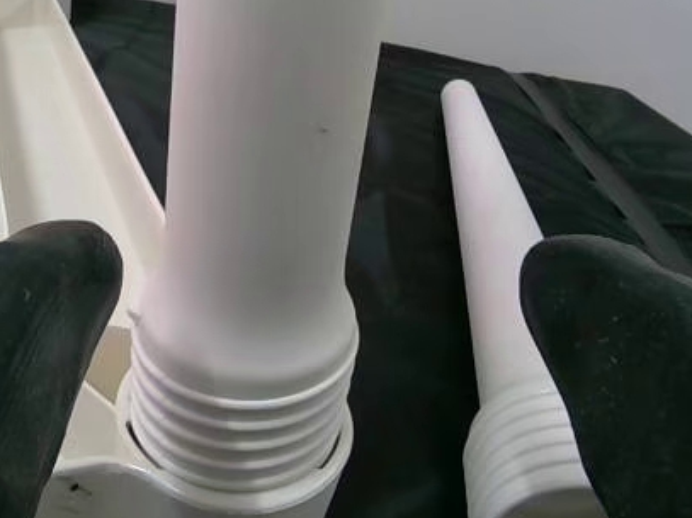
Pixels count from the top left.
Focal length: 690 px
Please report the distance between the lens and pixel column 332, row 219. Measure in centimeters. 12.6 centimeters
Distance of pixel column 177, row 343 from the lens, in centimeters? 13.5 centimeters
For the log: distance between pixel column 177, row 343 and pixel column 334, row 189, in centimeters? 4.4 centimeters
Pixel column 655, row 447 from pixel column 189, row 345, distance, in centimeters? 8.4 centimeters
